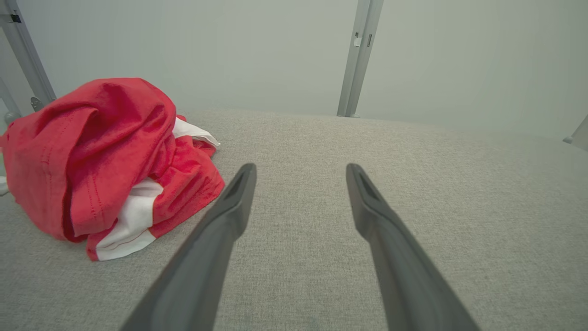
- Guess how far the garment near column 100, row 156 is from the lens.
- 0.180 metres
- Which of the spot at column 505, row 98 or the spot at column 218, row 215 is the shorter distance from the camera?
- the spot at column 218, row 215
- Where along the depth axis is the spot at column 142, row 107, counting from the camera?
- 0.199 metres
- Depth reading at the spot at column 364, row 161?
- 0.322 metres
- Please report the distance between the lens and the spot at column 488, row 145.
- 0.415 metres
